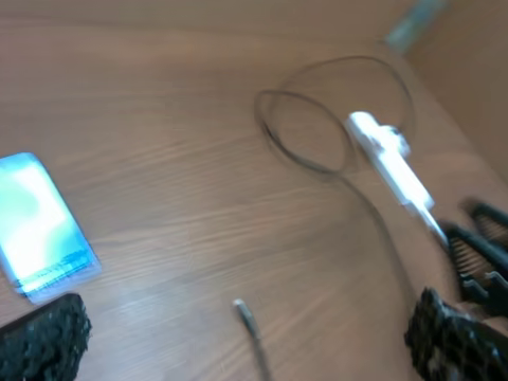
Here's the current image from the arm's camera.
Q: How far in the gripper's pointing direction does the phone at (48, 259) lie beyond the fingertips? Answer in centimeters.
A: 21.0 cm.
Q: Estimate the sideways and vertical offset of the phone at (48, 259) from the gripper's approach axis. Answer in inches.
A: 8.3 in left / 5.6 in down.
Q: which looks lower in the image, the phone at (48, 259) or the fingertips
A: The fingertips.
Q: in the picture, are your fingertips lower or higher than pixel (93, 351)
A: Higher.
